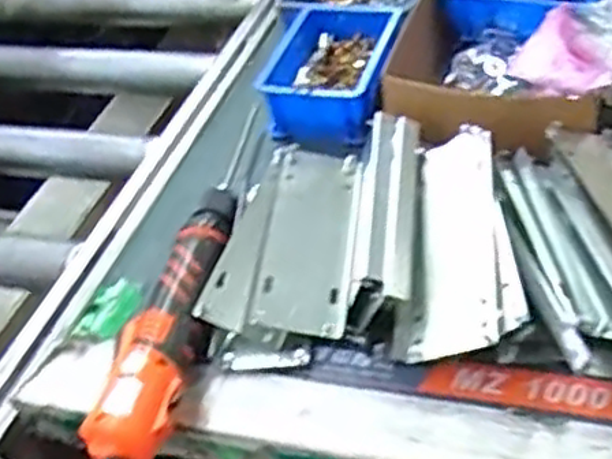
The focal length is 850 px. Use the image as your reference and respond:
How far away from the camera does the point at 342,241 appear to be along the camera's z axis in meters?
0.63

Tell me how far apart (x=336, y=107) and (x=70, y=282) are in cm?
25.9

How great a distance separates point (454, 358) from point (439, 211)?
0.367 feet

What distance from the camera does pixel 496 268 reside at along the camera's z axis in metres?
0.54

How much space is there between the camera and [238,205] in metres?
0.66

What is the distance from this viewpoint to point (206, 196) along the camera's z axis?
69.9cm

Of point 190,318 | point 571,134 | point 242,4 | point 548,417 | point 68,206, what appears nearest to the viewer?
point 548,417

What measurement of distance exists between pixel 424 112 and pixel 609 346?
229 mm

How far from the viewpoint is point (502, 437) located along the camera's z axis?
0.51 m

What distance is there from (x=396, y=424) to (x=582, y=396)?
11.7 cm

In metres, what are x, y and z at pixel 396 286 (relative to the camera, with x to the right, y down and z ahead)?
(0.058, 0.036, 0.543)

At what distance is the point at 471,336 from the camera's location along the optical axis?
0.52 m

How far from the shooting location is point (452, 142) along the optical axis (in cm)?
62.9

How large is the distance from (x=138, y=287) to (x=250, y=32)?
39.3 centimetres

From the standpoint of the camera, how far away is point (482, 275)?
54.3 cm

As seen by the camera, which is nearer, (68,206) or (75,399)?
(75,399)

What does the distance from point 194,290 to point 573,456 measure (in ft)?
0.89

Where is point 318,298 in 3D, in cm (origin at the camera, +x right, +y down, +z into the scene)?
(0.9, 4.8, 59.1)

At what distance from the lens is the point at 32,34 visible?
1.26 m

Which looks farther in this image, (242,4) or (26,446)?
(242,4)

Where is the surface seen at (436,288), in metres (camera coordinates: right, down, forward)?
(0.087, 0.039, 0.560)

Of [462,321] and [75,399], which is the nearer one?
[462,321]

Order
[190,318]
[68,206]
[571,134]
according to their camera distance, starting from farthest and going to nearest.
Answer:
[68,206] → [571,134] → [190,318]
